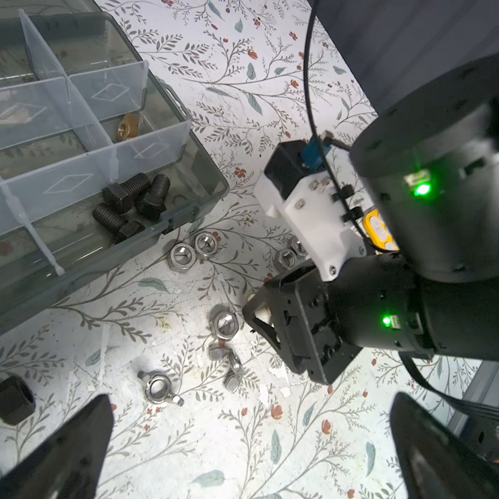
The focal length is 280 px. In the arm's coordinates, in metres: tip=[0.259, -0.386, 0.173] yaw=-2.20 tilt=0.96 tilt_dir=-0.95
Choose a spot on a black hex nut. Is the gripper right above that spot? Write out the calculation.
Black hex nut: pixel (11, 396)
Where the gripper would land: (170, 398)
Offset right in the image ≈ -0.097 m
Offset up in the image ≈ 0.004 m
Image right, in the arm's axes = (cos(yaw), sin(yaw)) = (cos(-2.20), sin(-2.20)) = (-0.589, -0.808)
Image up, in the arm's axes = (-sin(yaw), cos(yaw)) = (0.808, -0.589)
Move = offset right × image right + offset up × image up = -0.097 × (-0.589, -0.808) + 0.004 × (0.808, -0.589) = (0.060, 0.076) m
Target = tip + move = (0.259, -0.386) + (0.060, 0.076) = (0.319, -0.310) m
Distance to move = √(0.060² + 0.076²) = 0.097 m
Lined up (within 0.02 m)? 0.097 ≥ 0.02, so no
